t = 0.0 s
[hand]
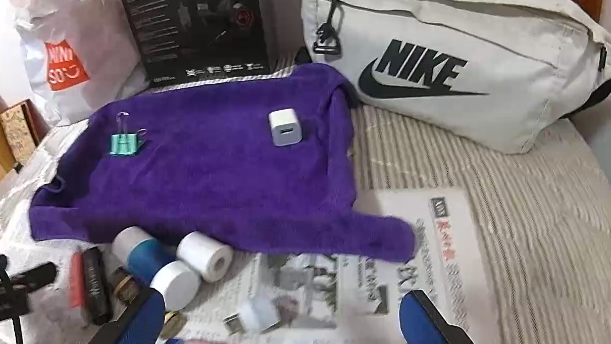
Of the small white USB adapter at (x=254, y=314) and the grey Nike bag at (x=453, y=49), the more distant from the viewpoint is the grey Nike bag.
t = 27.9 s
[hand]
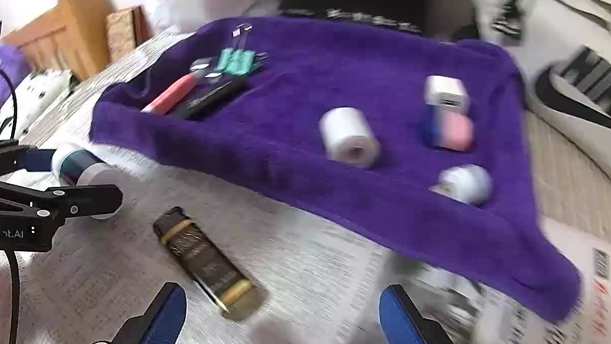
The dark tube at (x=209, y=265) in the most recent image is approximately 2.2cm in width.
